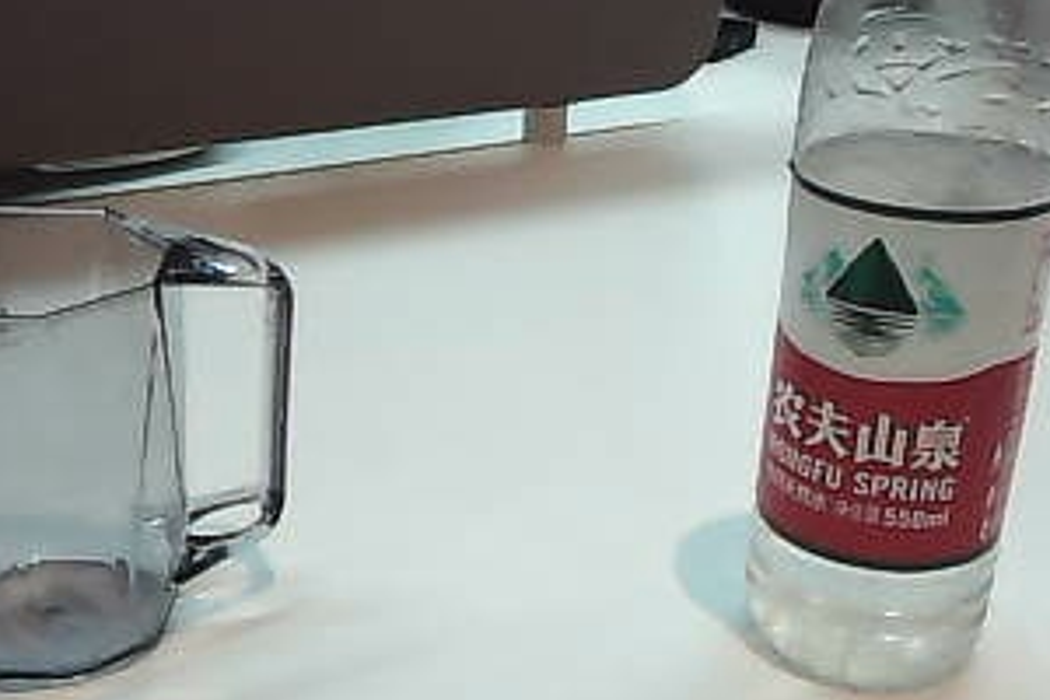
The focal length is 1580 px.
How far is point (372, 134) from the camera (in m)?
0.855
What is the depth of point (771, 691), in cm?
41.2
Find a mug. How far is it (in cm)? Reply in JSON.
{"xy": [33, 453], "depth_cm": 37.5}
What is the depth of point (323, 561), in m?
0.465
